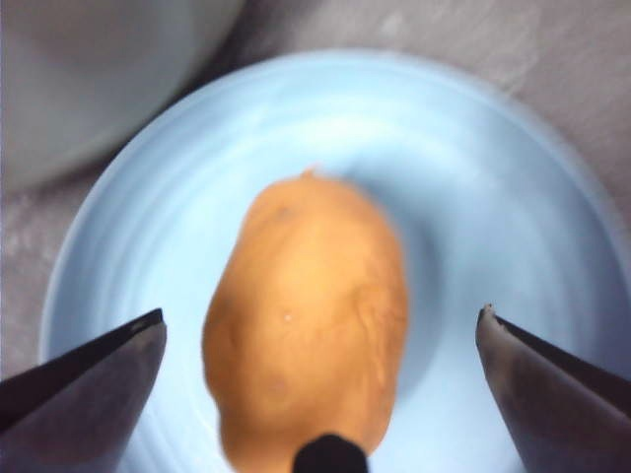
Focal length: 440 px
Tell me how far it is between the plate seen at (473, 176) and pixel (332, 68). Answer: As the crow flies, the plate seen at (473, 176) to pixel (332, 68) is 6.7 cm.
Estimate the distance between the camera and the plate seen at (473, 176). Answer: The plate seen at (473, 176) appears at a camera distance of 16.9 cm.
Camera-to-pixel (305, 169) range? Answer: The distance between the lens and pixel (305, 169) is 18.1 cm.
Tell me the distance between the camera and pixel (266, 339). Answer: From the lens, pixel (266, 339) is about 11.6 cm away.
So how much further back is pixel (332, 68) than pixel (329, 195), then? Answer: The extra depth of pixel (332, 68) over pixel (329, 195) is 3.3 cm.
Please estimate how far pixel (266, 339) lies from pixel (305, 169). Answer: The distance from pixel (266, 339) to pixel (305, 169) is 8.5 cm.
